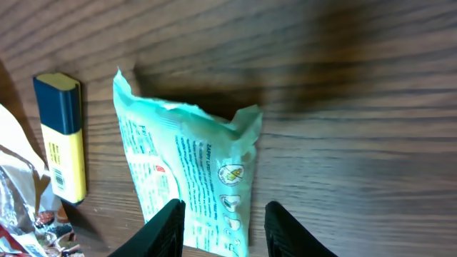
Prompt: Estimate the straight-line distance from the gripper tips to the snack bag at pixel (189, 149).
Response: The separation between the fingertips and the snack bag at pixel (189, 149) measures 3.4 cm.

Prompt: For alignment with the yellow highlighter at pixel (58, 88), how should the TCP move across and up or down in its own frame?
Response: To line the gripper up with the yellow highlighter at pixel (58, 88) in its own frame, it should move 9.8 cm to the left and 3.6 cm up.

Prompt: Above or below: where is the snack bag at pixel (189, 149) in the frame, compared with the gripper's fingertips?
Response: The snack bag at pixel (189, 149) appears above the gripper's fingertips in the frame.

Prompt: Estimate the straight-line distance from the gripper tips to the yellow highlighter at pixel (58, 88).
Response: The separation between the fingertips and the yellow highlighter at pixel (58, 88) measures 11.9 cm.

